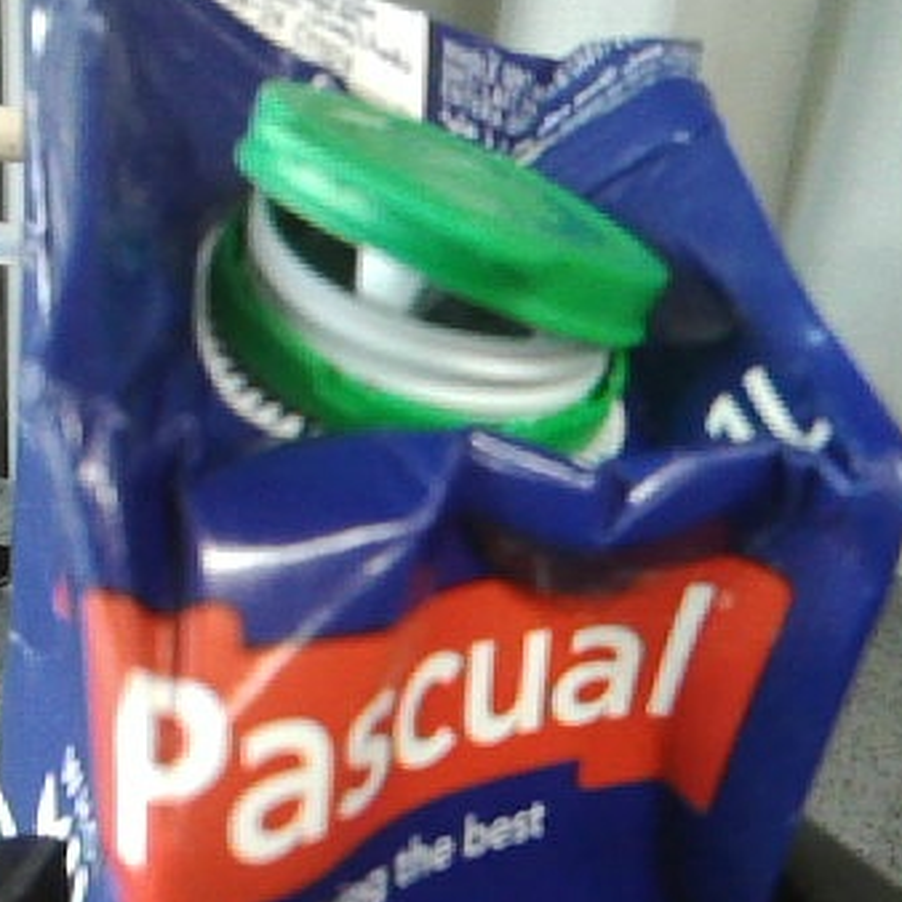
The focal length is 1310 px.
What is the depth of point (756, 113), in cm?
48.0
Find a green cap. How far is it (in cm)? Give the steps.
Location: (385, 182)
Edge pixels: (251, 121), (652, 303)
Size in pixels = √((652 − 251)² + (303 − 121)²) = 440 px
Actual size ≈ 2.8 cm
Distance = focal length × actual size ÷ size in pixels = 1310 × 2.8 ÷ 440 = 8.3 cm
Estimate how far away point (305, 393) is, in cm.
8.1
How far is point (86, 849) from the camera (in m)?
0.093
